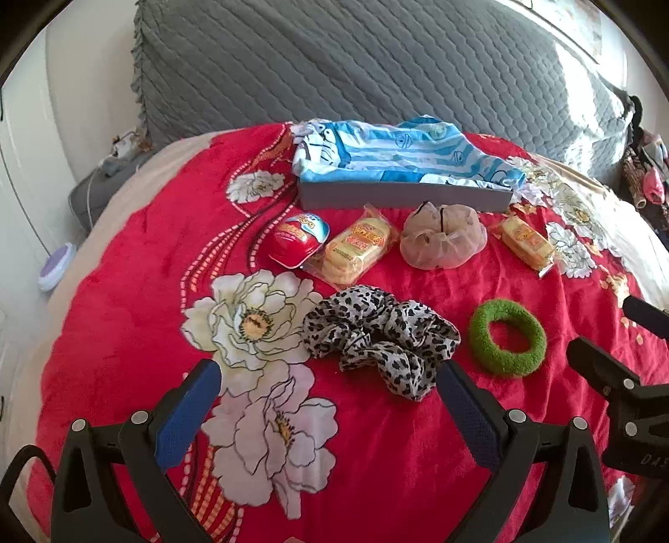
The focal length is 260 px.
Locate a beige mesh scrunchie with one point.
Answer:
(443, 242)

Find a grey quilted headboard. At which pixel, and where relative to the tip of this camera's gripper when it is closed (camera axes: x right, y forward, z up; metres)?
(376, 67), offset (0.121, 0.356, 0.609)

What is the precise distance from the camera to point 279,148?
16.54 inches

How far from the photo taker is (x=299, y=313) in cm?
21.4

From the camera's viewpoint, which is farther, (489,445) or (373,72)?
(373,72)

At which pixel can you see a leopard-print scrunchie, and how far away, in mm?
[378,338], 180 mm

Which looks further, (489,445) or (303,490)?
(303,490)

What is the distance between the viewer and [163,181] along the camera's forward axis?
381 mm

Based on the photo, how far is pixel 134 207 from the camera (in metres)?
0.334

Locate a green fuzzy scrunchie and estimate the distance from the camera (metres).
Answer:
(508, 342), 0.179 metres

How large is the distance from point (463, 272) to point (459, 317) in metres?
0.056

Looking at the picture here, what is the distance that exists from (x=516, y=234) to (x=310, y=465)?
0.996ft

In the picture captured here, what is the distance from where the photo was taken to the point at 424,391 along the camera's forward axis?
15.4cm

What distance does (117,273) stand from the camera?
0.220 meters

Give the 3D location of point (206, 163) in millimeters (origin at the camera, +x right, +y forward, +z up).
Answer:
(-218, 380, 216)

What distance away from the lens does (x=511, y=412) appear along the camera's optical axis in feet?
0.207

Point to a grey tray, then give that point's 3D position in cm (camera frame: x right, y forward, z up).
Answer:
(401, 196), at (8.7, 29.5, 11.0)

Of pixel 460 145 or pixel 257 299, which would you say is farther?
pixel 460 145

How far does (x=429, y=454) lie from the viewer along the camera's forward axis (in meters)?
0.132

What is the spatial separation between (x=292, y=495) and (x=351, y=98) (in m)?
0.764

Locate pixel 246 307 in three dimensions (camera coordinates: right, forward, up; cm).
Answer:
(-7.3, 21.6, -1.8)

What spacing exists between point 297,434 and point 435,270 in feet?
0.610

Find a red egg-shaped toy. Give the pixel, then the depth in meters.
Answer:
(297,242), 0.228 meters
